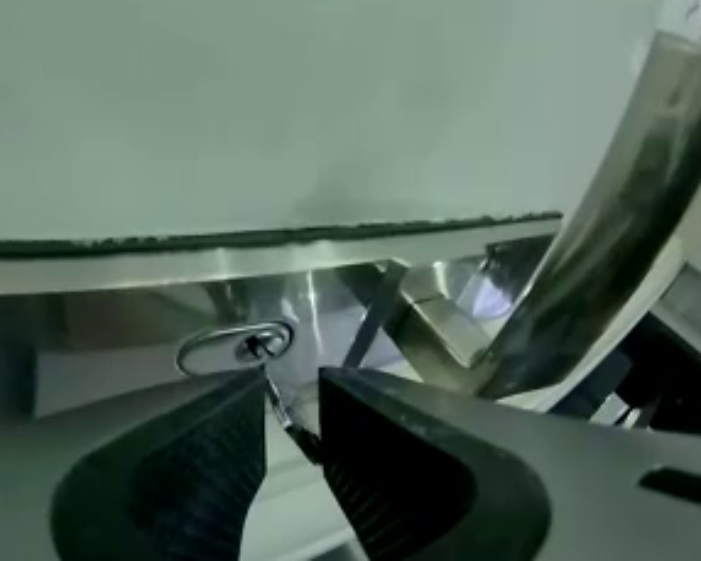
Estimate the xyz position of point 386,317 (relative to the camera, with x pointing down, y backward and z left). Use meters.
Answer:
(0.014, -0.141, -0.013)

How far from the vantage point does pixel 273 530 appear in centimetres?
17.4

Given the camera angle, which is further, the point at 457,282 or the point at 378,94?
the point at 457,282

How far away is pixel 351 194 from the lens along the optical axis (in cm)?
11.0

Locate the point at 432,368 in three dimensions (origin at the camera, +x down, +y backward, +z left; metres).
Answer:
(0.031, -0.134, -0.029)

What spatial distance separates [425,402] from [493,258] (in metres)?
0.101

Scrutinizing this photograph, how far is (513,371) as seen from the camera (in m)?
0.120

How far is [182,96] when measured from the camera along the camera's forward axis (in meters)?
0.065

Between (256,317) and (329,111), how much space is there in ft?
0.200

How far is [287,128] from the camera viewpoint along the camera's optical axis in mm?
84

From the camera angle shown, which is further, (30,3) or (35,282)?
(35,282)

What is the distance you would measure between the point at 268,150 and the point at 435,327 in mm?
85

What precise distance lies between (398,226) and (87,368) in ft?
0.353

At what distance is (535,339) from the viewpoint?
0.105 meters

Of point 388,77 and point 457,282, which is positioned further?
point 457,282

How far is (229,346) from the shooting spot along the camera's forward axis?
107 millimetres

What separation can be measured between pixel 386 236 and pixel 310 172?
0.136ft

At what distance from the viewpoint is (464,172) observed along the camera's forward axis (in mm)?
135

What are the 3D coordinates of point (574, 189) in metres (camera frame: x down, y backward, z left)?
(-0.048, -0.208, -0.136)

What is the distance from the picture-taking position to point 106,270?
74mm

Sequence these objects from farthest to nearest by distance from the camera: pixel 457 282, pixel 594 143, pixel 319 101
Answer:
pixel 594 143
pixel 457 282
pixel 319 101

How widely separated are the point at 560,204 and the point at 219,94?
0.204 meters

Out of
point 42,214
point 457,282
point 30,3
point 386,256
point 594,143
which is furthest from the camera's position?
point 594,143
